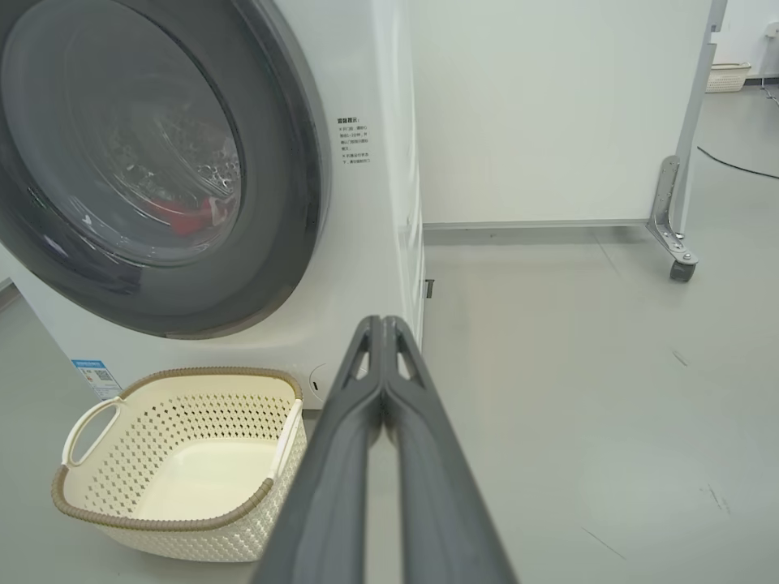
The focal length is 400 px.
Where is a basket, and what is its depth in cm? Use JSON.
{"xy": [181, 477], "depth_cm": 59.2}
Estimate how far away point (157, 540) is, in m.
0.420
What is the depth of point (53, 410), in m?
0.747
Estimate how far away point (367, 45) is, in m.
0.341
